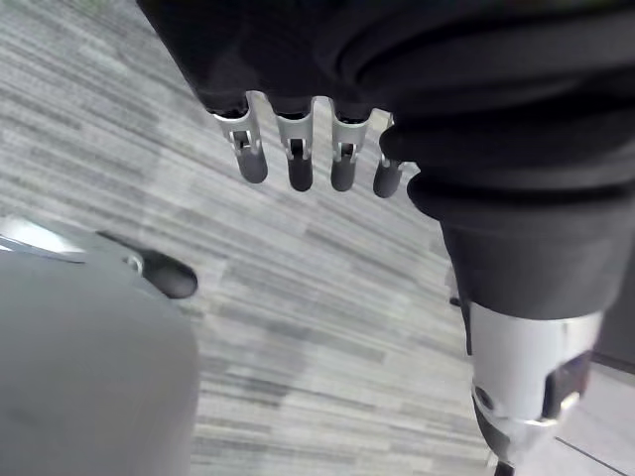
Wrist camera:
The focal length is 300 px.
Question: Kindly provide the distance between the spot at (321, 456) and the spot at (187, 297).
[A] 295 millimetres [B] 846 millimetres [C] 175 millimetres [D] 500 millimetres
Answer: D

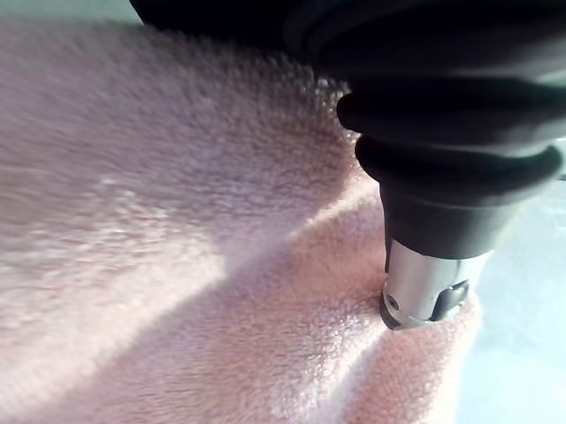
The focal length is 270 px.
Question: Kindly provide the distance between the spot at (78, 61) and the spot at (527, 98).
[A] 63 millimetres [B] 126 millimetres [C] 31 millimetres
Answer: B

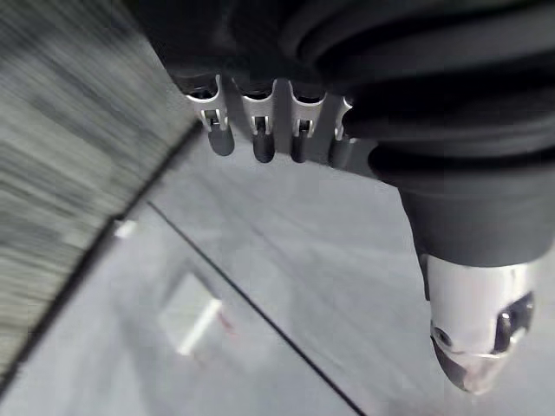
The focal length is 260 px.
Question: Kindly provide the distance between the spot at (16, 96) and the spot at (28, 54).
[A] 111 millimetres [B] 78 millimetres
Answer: B

